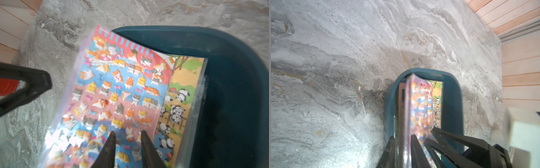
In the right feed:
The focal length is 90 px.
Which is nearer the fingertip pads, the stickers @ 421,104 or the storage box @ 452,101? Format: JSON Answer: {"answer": "stickers"}
